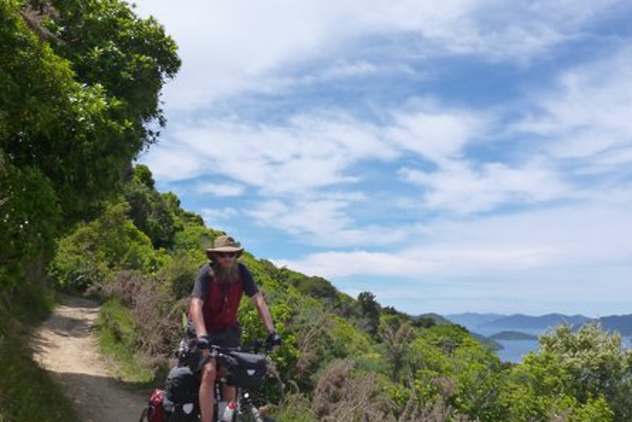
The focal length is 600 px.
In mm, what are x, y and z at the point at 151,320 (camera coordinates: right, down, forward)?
(-4590, 3046, 16453)

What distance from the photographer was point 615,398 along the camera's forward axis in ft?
83.0

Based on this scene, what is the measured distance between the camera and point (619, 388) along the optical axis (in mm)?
25806

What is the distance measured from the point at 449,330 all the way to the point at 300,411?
101ft

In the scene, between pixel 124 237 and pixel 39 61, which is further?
pixel 124 237

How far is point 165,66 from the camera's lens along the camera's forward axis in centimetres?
1339

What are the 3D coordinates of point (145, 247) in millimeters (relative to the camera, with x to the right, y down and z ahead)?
(-9997, 2171, 34707)

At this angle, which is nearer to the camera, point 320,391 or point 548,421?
point 320,391

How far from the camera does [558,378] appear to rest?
74.7 feet

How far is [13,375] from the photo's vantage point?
7.16 meters

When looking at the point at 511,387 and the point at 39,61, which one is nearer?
the point at 39,61

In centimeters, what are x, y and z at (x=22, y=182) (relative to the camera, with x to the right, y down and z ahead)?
(-353, -34, 709)

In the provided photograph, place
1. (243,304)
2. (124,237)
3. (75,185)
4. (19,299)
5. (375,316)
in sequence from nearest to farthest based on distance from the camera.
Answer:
(75,185), (243,304), (19,299), (124,237), (375,316)

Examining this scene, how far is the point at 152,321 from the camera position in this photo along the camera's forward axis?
16221mm

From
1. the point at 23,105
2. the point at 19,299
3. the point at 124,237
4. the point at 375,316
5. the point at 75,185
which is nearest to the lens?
the point at 23,105

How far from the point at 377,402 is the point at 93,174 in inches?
257

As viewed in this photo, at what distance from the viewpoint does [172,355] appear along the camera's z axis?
14.7 metres

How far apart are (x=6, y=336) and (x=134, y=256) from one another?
2170cm

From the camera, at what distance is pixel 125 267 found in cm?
3032

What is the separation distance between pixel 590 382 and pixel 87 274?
2527 cm

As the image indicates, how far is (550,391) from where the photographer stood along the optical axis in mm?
21180

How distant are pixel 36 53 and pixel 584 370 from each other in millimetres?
27633

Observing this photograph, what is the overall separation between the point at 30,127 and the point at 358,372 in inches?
312
